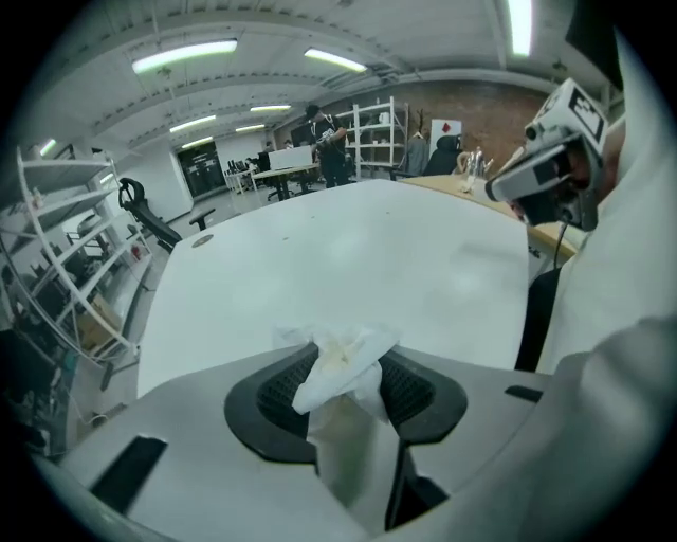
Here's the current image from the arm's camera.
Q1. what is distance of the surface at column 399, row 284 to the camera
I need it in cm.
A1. Maybe 16.8 centimetres.

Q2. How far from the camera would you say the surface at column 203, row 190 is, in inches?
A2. The surface at column 203, row 190 sits about 182.4 inches away.

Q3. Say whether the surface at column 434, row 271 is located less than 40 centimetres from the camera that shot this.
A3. Yep.

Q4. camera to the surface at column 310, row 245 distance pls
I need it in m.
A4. The depth is 0.237 metres.

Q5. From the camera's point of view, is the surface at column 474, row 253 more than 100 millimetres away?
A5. Yep.

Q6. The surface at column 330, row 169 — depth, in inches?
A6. The camera is 78.6 inches from the surface at column 330, row 169.

